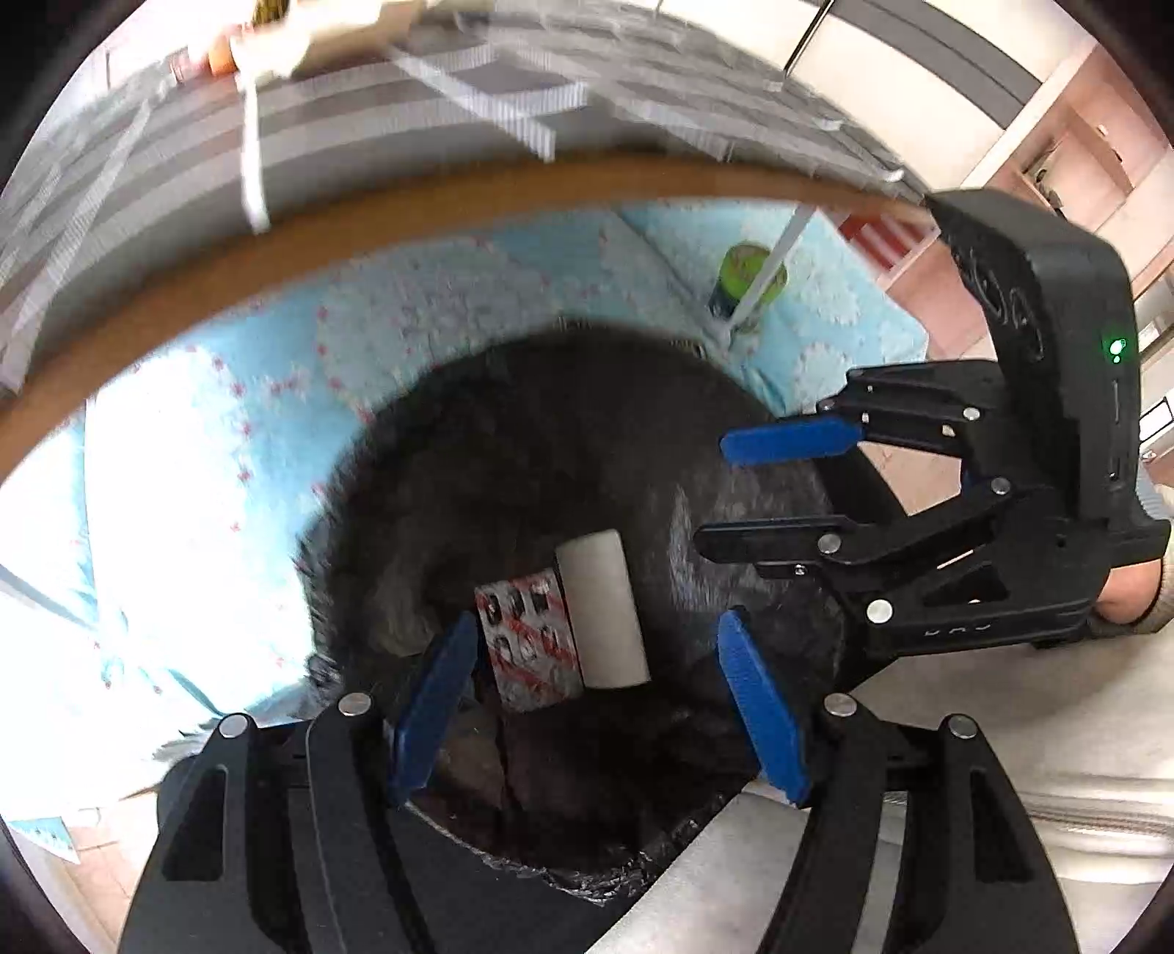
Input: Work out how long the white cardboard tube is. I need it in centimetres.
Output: 10.1
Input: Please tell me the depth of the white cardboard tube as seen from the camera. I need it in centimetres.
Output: 28.4
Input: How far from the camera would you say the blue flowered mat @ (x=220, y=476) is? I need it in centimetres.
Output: 24.2
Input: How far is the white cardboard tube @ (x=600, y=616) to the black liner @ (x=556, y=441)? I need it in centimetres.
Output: 12.2
